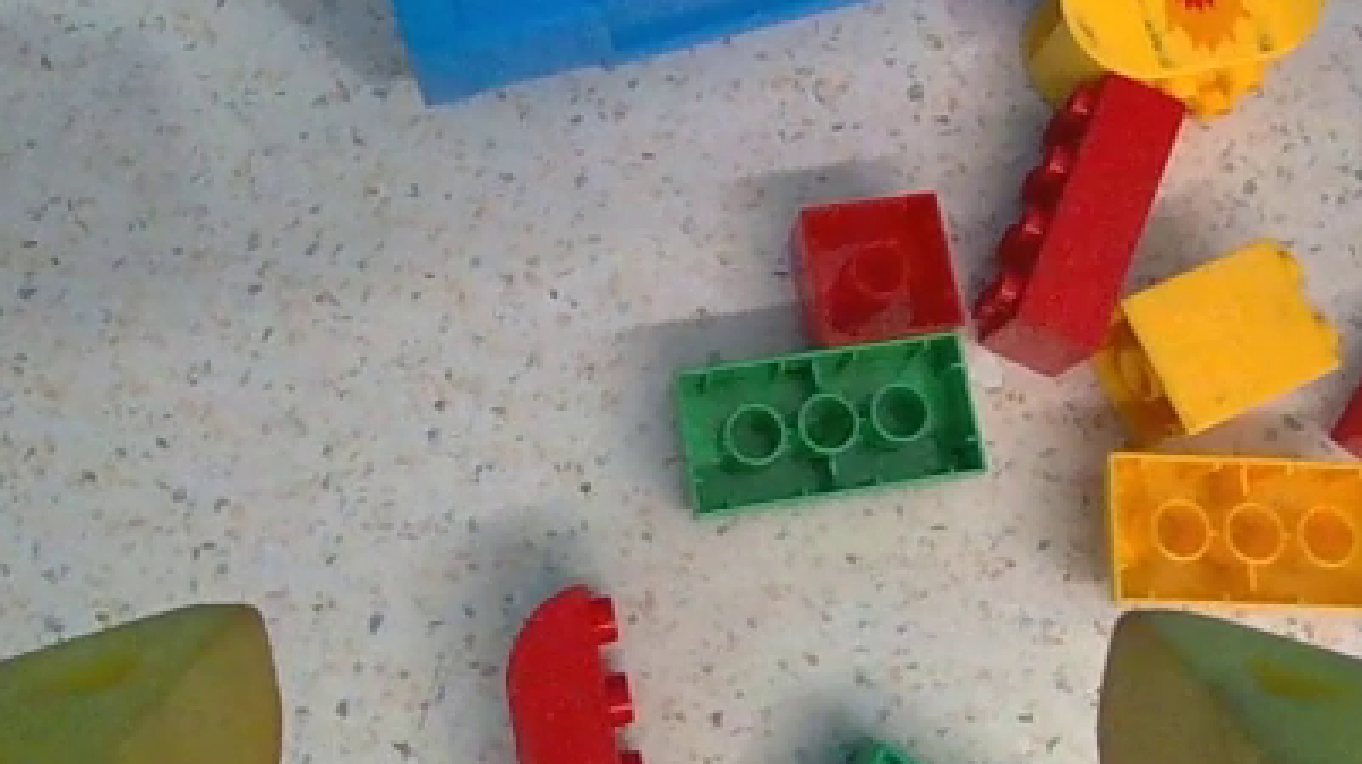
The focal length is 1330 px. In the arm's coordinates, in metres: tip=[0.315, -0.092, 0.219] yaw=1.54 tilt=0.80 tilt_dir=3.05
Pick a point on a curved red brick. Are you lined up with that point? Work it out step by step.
Curved red brick: at (585, 752)
Where the gripper would land, going straight down: (628, 659)
Gap right in the picture ≈ -0.009 m
Gap up in the picture ≈ -0.016 m
Picture right, in the arm's axes = (cos(yaw), sin(yaw)) = (cos(1.54), sin(1.54)) = (0.031, 1.000)
Picture up, in the arm's axes = (-sin(yaw), cos(yaw)) = (-1.000, 0.031)
Move = gap right × picture right + gap up × picture up = -0.009 × (0.031, 1.000) + (-0.016) × (-1.000, 0.031) = (0.016, -0.009) m
Goal = tip + move = (0.315, -0.092) + (0.016, -0.009) = (0.331, -0.101) m
Distance to move = √(0.016² + (-0.009)²) = 0.018 m
Lined up (within 0.02 m)? 0.018 < 0.02, so yes
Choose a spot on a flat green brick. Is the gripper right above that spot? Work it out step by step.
Flat green brick: at (830, 419)
Where the gripper would land, going straight down: (628, 659)
Gap right in the picture ≈ 0.043 m
Gap up in the picture ≈ 0.051 m
Picture right, in the arm's axes = (cos(yaw), sin(yaw)) = (cos(1.54), sin(1.54)) = (0.031, 1.000)
Picture up, in the arm's axes = (-sin(yaw), cos(yaw)) = (-1.000, 0.031)
Move = gap right × picture right + gap up × picture up = 0.043 × (0.031, 1.000) + 0.051 × (-1.000, 0.031) = (-0.050, 0.045) m
Goal = tip + move = (0.315, -0.092) + (-0.050, 0.045) = (0.265, -0.047) m
Distance to move = √((-0.050)² + 0.045²) = 0.067 m
Lined up (within 0.02 m)? 0.067 ≥ 0.02, so no
